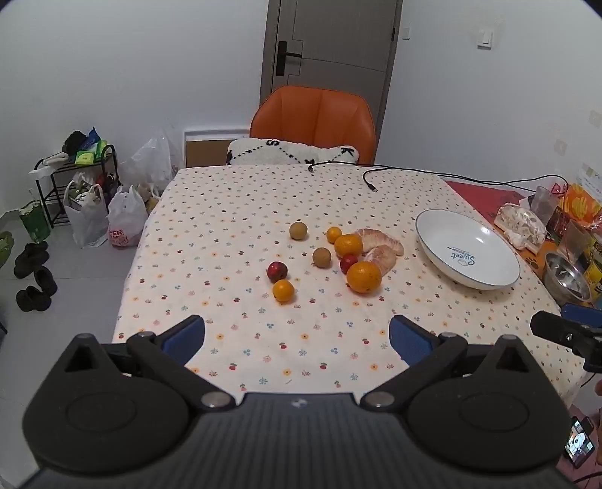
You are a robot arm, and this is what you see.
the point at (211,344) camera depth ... 26.7 cm
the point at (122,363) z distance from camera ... 8.0 cm
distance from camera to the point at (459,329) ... 30.7 cm
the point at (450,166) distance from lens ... 125.1 cm
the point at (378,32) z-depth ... 140.1 cm
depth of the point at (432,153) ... 137.8 cm
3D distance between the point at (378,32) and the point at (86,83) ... 196.7 cm
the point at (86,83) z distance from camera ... 116.4 cm
